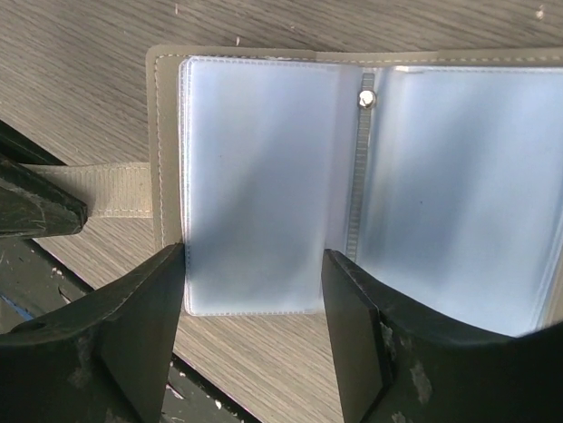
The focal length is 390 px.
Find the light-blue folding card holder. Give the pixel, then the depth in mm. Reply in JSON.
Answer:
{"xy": [162, 113], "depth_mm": 137}

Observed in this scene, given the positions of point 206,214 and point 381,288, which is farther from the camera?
point 206,214

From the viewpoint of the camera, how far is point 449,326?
0.08 meters

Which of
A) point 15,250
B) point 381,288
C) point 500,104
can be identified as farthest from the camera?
point 15,250

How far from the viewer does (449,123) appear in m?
0.13

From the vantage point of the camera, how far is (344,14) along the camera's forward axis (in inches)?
5.63

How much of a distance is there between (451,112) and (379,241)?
1.97 inches

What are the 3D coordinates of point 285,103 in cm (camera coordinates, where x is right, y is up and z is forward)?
(0.1, 3.6, 13.1)

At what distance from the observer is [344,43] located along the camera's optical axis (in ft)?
0.48

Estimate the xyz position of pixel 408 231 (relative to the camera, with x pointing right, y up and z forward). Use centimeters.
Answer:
(4.5, -0.7, 14.1)

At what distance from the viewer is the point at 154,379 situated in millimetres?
106

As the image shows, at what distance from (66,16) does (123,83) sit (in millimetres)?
51

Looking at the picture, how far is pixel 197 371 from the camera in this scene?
8.77 inches

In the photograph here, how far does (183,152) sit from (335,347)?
0.08 meters

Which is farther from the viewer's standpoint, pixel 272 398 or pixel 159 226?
pixel 272 398

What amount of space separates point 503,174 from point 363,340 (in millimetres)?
76

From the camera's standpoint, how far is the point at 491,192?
13.1 cm

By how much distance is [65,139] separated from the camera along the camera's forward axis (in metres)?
0.22
